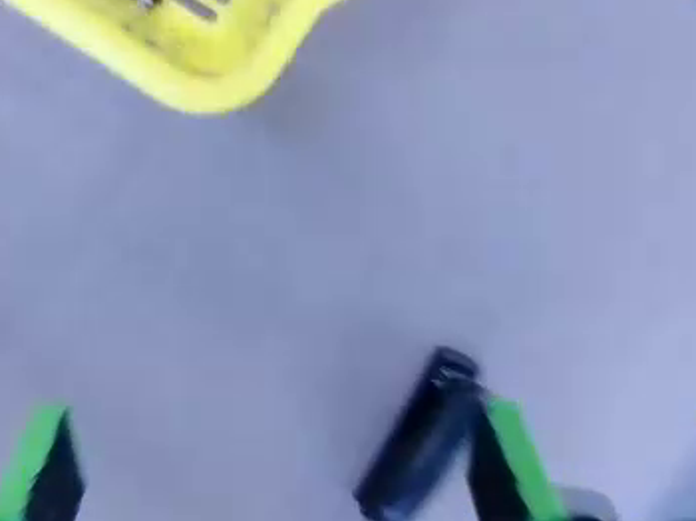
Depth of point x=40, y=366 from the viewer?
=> 43.2 centimeters.
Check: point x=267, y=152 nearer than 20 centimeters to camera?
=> No.
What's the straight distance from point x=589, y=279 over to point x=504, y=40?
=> 16.8 centimeters.
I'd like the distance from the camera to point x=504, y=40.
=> 43.6 centimeters.
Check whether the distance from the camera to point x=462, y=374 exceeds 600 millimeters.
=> No.
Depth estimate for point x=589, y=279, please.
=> 47.3 centimeters.
